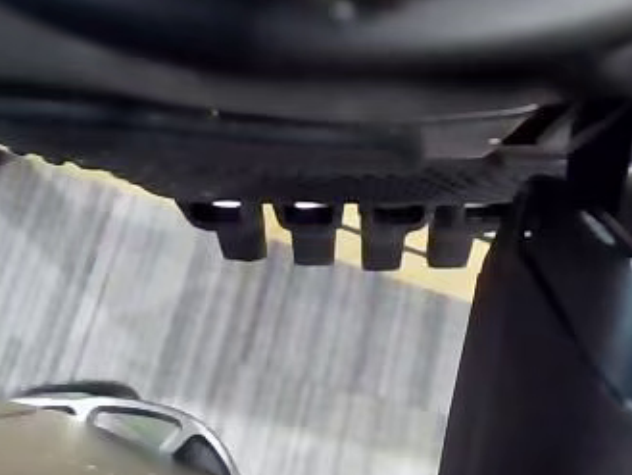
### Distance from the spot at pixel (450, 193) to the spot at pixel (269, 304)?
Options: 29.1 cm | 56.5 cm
56.5 cm

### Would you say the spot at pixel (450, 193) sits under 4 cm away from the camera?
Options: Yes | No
No

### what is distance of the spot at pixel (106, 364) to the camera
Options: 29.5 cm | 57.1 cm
57.1 cm

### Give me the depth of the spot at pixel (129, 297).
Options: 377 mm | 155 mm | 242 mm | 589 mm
589 mm

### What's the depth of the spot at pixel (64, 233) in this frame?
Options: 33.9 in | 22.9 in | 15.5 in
22.9 in

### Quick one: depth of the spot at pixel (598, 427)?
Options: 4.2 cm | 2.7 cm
4.2 cm

